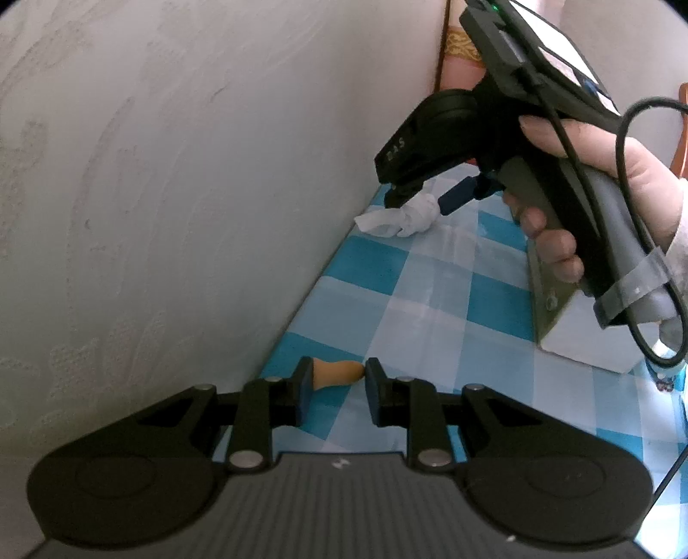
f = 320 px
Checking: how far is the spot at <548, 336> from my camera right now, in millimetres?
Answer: It's 181mm away.
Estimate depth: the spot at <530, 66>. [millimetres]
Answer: Estimated at 85mm.
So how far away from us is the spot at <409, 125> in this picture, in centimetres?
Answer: 15.7cm.
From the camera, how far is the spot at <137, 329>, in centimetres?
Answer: The camera is 8.3cm from the spot at <137, 329>.
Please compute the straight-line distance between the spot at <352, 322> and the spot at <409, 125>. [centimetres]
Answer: Straight line: 12.5cm.
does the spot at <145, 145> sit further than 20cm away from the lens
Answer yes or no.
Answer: no
